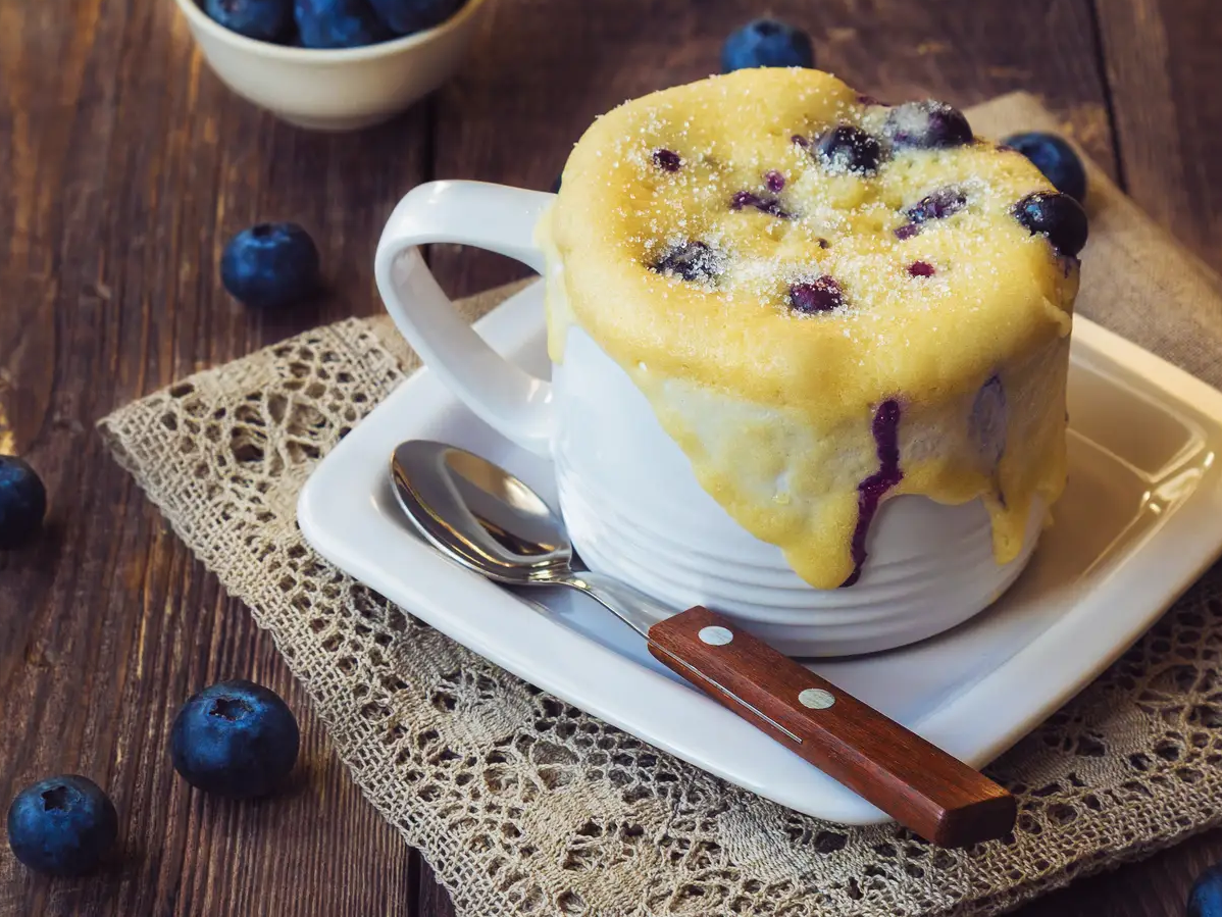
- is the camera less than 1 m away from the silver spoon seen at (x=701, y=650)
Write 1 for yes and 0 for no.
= 1
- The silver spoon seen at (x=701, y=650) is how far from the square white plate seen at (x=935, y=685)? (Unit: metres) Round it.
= 0.05
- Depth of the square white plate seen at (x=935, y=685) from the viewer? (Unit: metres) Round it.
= 0.55
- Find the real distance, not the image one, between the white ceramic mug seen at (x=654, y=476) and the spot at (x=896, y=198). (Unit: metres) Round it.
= 0.07
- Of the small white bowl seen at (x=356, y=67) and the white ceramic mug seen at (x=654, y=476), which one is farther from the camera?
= small white bowl
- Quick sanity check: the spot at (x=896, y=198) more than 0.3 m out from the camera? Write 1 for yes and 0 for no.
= 1
